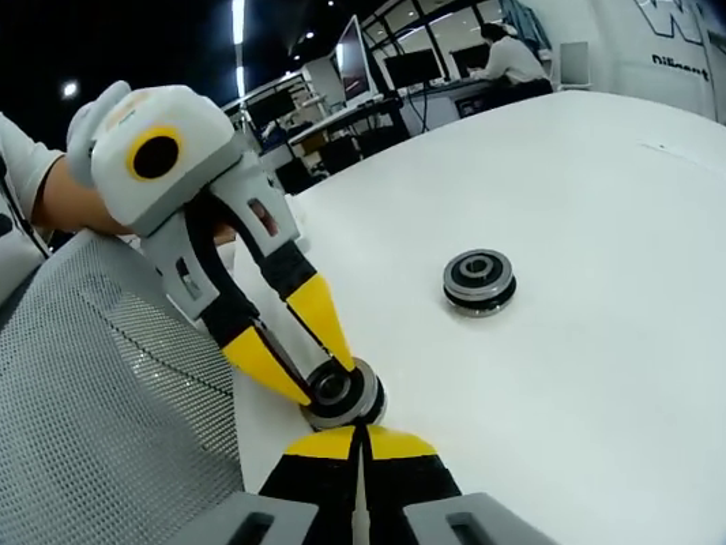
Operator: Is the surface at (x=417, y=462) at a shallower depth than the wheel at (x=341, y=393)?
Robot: yes
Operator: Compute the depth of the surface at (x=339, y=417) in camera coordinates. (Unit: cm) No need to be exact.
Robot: around 12cm
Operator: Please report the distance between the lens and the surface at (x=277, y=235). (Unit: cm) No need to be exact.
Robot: around 14cm
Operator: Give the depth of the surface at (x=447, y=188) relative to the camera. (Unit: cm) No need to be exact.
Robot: around 31cm
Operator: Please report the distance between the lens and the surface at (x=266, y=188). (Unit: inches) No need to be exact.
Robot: around 6in
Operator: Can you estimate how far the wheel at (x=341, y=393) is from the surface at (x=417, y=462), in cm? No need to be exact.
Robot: around 6cm
